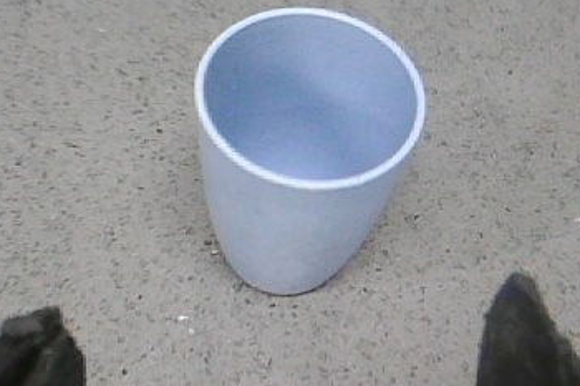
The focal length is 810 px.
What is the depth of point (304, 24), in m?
0.297
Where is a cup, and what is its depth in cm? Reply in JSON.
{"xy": [307, 93], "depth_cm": 32.3}
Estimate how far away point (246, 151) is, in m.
0.346
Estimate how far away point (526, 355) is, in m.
0.102
